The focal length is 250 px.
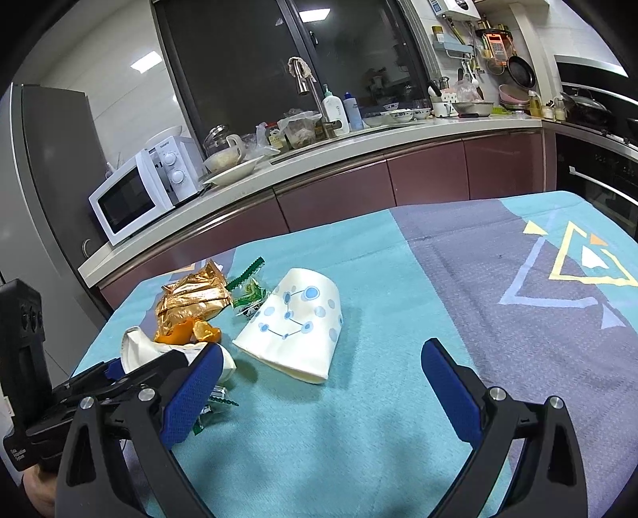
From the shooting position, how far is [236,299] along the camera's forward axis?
253 millimetres

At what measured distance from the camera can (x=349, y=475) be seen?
0.339 ft

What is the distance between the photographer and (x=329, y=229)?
35.2 centimetres

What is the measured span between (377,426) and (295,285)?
12.0cm

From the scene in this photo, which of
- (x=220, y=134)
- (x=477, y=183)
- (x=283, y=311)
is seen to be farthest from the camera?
(x=220, y=134)

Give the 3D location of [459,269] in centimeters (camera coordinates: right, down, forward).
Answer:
(13.3, -0.6, 20.8)

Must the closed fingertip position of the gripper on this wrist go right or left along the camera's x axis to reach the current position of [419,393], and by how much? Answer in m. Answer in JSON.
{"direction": "right", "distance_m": 0.061}

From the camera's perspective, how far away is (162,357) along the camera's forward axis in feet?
0.413

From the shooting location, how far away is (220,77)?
860 millimetres

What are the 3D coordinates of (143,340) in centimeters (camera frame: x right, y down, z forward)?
(-13.3, 4.8, 14.3)

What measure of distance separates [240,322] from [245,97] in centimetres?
122.8

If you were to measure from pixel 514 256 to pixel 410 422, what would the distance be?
0.194m

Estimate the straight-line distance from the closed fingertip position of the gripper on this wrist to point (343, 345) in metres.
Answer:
0.062

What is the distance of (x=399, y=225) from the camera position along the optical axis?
0.990 ft

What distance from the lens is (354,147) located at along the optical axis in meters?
0.606

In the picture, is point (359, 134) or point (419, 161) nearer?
point (419, 161)

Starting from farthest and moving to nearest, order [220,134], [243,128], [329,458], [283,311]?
[243,128]
[220,134]
[283,311]
[329,458]

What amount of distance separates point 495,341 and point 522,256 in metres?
0.117

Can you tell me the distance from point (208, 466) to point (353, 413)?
0.378 feet

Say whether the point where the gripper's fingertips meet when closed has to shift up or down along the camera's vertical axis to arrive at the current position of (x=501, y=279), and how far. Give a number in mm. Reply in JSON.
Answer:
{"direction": "up", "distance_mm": 33}

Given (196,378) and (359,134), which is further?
(359,134)

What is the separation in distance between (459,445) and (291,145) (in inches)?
46.04

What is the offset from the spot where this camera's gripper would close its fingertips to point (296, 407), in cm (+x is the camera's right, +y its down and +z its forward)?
(-1.8, 5.5, 2.4)

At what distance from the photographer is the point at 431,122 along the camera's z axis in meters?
0.747

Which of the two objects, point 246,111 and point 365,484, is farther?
point 246,111

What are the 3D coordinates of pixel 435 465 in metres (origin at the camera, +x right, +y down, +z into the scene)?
(0.062, 0.103, 0.092)

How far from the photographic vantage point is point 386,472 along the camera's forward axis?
0.099 metres
